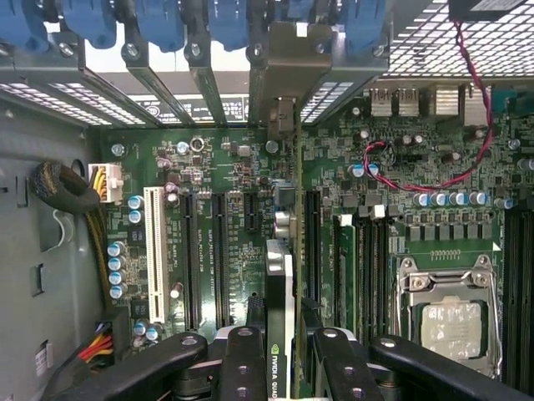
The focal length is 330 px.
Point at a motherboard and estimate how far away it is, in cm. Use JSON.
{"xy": [406, 263], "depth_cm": 22.6}
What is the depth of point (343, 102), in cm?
15.8
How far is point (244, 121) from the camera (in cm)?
20.4
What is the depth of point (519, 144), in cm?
22.9
